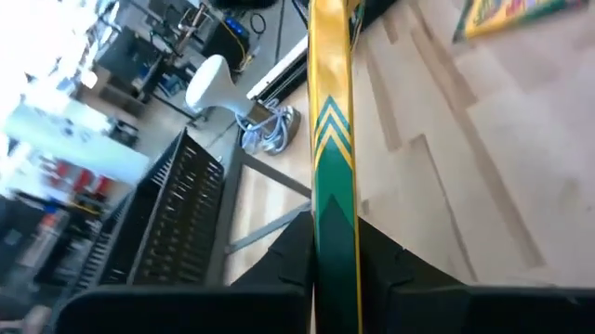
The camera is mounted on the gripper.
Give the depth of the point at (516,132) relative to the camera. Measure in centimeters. 24.4
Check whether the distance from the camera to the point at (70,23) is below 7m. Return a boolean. true
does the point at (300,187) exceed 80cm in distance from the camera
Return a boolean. false
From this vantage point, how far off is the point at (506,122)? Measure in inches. 10.0
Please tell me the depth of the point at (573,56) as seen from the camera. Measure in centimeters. 23.9
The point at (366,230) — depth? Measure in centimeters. 8.8
